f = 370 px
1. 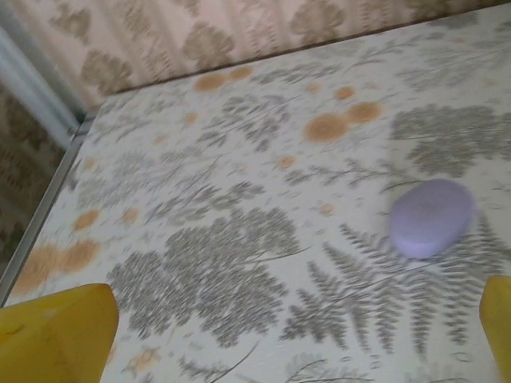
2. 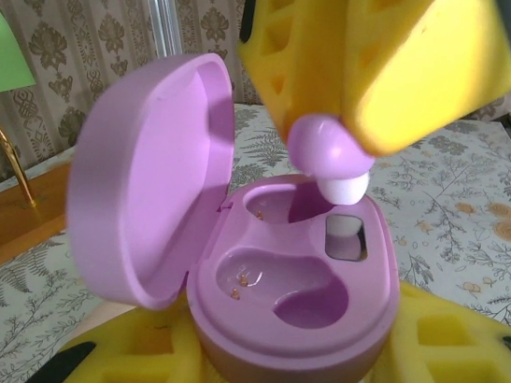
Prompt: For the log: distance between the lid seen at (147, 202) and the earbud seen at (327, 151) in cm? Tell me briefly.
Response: Between the lid seen at (147, 202) and the earbud seen at (327, 151), the distance is 3.5 cm.

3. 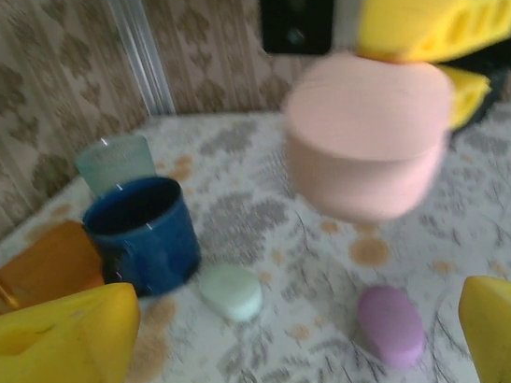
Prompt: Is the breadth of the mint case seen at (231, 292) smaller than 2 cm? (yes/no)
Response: no

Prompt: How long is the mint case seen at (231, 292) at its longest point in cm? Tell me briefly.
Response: The actual length of the mint case seen at (231, 292) is close to 6.1 cm.

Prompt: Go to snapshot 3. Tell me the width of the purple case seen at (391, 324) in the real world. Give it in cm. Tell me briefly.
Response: The true width of the purple case seen at (391, 324) is 4.2 cm.

